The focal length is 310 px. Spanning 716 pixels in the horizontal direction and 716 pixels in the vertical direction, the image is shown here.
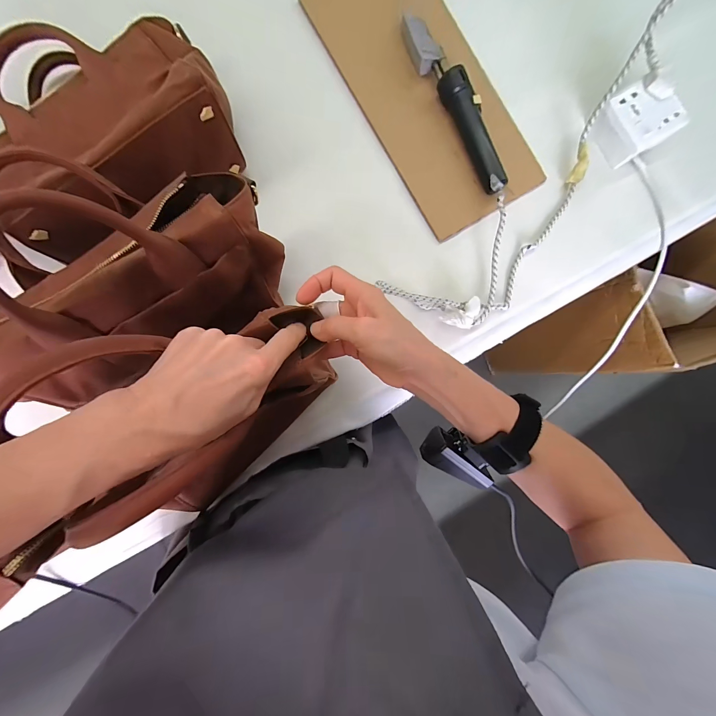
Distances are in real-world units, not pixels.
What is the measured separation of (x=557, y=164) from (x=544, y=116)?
3.70 inches

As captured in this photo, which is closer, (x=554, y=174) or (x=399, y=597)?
(x=399, y=597)

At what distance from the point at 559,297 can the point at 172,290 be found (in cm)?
51.8

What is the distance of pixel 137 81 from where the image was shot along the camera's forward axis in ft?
1.125

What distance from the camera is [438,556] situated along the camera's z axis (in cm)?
14.8

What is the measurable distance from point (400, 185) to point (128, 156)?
0.312 m

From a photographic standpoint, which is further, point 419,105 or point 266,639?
point 419,105

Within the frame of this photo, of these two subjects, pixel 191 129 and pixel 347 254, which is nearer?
pixel 191 129

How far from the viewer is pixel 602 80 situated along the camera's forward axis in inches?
18.43

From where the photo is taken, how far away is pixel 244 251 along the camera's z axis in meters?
0.301

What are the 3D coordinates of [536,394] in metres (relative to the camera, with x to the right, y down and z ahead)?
(0.654, 0.133, 1.137)

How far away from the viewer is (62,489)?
0.484ft

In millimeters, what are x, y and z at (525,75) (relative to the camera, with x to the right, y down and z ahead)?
(272, -460, 505)

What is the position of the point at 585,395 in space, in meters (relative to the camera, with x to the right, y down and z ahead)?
(0.869, 0.142, 1.187)

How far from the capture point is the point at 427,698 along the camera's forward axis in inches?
4.61

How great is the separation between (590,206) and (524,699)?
56.6cm

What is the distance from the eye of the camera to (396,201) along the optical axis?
1.391 feet

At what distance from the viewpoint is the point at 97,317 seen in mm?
263

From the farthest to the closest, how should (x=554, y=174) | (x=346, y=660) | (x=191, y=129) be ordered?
1. (x=554, y=174)
2. (x=191, y=129)
3. (x=346, y=660)

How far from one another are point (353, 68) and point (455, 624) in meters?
0.593

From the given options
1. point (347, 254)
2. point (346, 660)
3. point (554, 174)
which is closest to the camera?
point (346, 660)

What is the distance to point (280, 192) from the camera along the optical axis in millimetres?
410

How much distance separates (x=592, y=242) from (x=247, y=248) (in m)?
0.482
